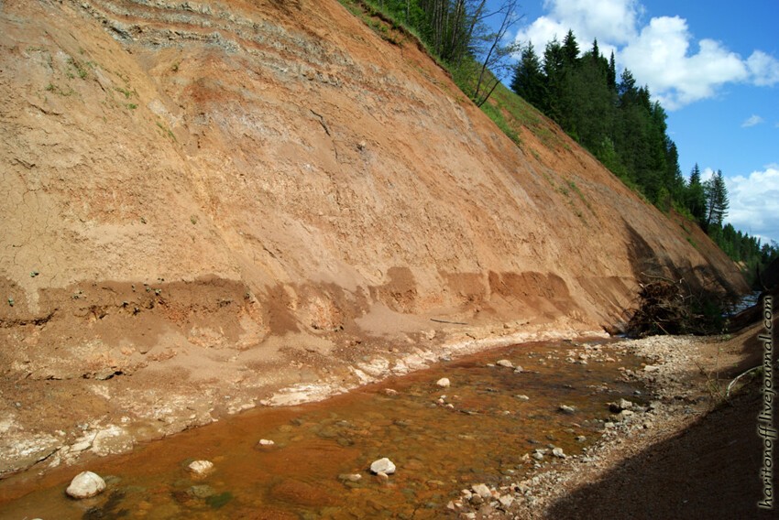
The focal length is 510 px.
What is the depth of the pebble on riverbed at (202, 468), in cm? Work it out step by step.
Endpoints: (187, 466), (214, 466)
Actual size ≈ 28.1 cm
Apparent size = 214 - 187 = 27 px
Distance from the camera = focal length * actual size / apparent size = 510 * 28.1 / 27 = 530.8 cm
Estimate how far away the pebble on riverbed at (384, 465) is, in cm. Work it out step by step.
Endpoints: (368, 467), (396, 467)
Actual size ≈ 29.9 cm
Apparent size = 396 - 368 = 28 px
Distance from the camera = focal length * actual size / apparent size = 510 * 29.9 / 28 = 544.6 cm
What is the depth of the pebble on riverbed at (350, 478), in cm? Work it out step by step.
Endpoints: (339, 478), (362, 477)
Actual size ≈ 24.9 cm
Apparent size = sqrt((362 - 339)^2 + (478 - 477)^2) = 23 px
Distance from the camera = focal length * actual size / apparent size = 510 * 24.9 / 23 = 552.1 cm
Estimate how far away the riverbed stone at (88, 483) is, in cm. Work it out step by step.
Endpoints: (66, 487), (106, 487)
Actual size ≈ 36.9 cm
Apparent size = 106 - 66 = 40 px
Distance from the camera = focal length * actual size / apparent size = 510 * 36.9 / 40 = 470.5 cm
